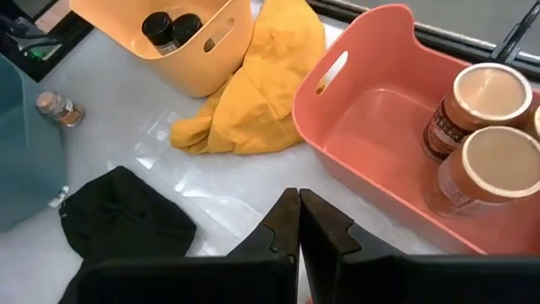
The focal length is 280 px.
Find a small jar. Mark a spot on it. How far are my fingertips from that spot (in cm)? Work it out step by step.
Where the fingertips would meet: at (302, 199), depth ≈ 10.9 cm
Small jar: at (56, 106), depth ≈ 44.7 cm
Ahead = object depth − fingertip depth = 44.7 − 10.9 = 33.8 cm
Right of the fingertips ≈ -37.2 cm
Down from the fingertips ≈ -9.3 cm
Straight-line distance = √(ahead² + right² + down²) = √(33.8² + (-37.2)² + (-9.3)²) = 51.1 cm
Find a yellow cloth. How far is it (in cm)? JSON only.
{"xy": [242, 125], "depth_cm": 36.6}
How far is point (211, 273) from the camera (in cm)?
3.5
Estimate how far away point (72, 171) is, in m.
0.45
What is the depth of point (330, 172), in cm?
33.1
